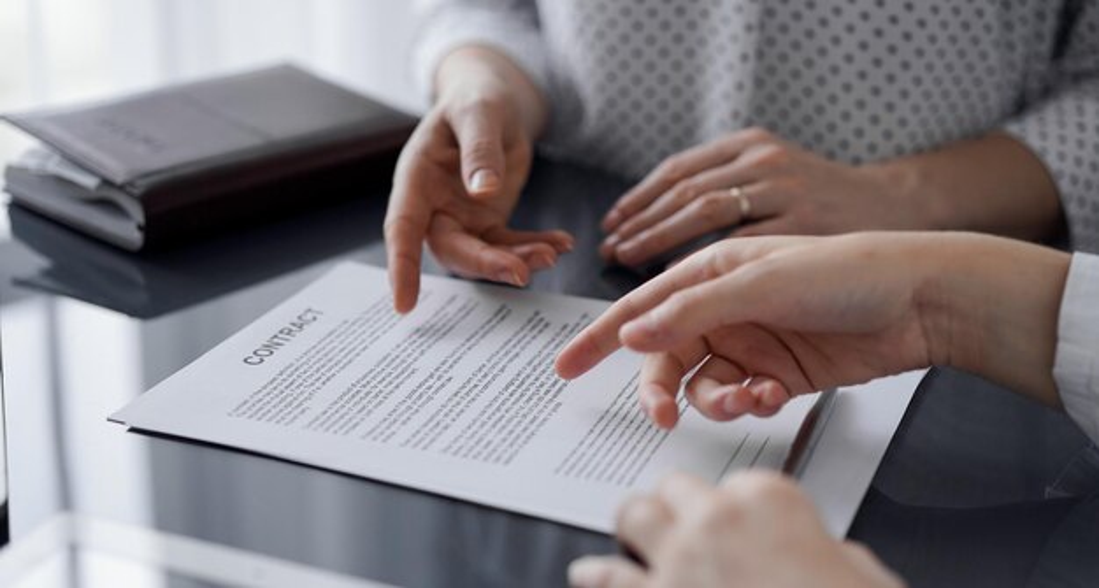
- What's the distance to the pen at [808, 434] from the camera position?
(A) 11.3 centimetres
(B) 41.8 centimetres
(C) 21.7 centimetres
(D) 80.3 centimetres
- (D)
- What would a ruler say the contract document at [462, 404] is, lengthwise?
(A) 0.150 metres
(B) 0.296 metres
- (B)
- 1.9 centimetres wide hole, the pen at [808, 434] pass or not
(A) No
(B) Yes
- (B)
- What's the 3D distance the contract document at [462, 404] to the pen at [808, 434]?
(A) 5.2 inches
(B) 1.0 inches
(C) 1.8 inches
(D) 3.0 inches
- (A)
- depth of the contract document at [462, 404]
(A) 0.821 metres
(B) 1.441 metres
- (A)
